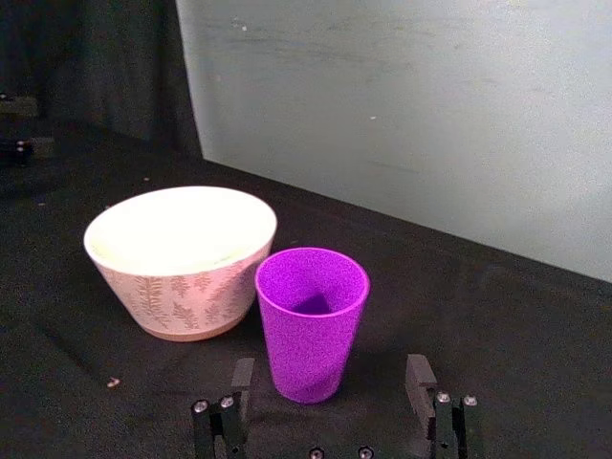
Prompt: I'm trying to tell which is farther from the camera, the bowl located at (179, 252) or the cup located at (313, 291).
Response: The bowl is further away.

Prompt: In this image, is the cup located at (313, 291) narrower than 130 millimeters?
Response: yes

